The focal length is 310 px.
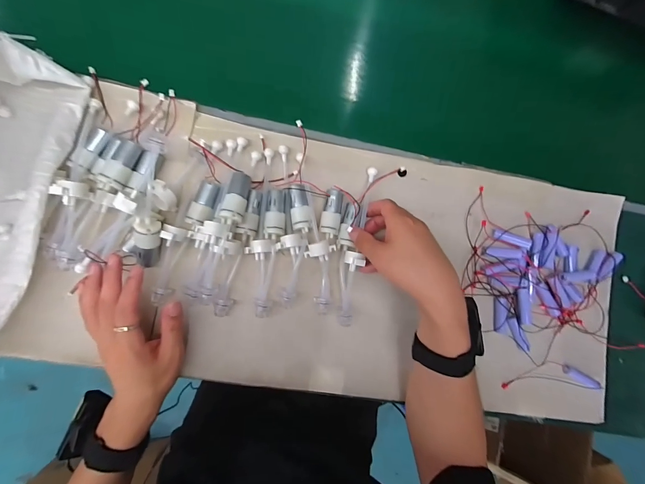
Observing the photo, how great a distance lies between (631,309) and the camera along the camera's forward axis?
468mm

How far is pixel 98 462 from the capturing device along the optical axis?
0.33m

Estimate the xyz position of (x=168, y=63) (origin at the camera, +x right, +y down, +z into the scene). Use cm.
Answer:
(-25.5, -29.5, 51.5)

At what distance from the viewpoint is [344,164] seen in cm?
42.9

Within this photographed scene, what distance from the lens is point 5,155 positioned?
0.39 meters

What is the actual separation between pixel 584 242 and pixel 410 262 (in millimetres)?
331

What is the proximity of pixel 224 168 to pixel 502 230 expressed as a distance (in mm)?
388

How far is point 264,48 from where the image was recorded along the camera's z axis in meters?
0.60

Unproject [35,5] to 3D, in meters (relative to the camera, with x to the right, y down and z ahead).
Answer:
(-0.357, -0.294, 0.388)

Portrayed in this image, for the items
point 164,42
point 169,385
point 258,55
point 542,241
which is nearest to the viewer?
point 169,385

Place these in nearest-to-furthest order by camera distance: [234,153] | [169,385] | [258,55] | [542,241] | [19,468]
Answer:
[169,385] < [234,153] < [542,241] < [258,55] < [19,468]

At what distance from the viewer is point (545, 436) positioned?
76.5 centimetres

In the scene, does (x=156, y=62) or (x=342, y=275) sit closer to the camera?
(x=342, y=275)

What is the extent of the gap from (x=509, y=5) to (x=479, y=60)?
107 millimetres

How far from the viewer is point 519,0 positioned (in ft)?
1.93

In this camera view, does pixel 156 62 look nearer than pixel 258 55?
Yes

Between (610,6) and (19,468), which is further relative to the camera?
(19,468)

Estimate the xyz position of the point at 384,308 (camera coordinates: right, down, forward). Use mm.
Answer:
(86, 92, 434)

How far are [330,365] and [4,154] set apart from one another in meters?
0.49

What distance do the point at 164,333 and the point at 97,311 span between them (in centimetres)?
6.9

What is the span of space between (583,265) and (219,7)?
71.8 centimetres

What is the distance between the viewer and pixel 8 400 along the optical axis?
46.01 inches

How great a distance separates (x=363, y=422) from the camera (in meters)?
0.55
